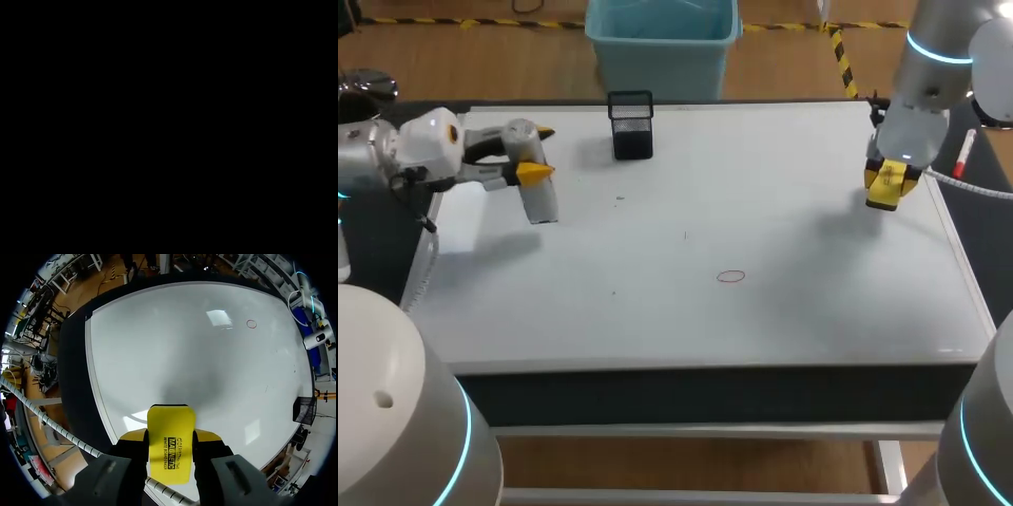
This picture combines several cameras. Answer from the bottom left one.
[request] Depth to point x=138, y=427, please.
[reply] roughly 6.8 in
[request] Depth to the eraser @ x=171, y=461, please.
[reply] roughly 3.5 in
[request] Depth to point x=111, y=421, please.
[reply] roughly 6.8 in
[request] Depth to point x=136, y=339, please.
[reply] roughly 7.1 in
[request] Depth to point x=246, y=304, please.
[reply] roughly 7.7 in
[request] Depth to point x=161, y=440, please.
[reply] roughly 3.6 in
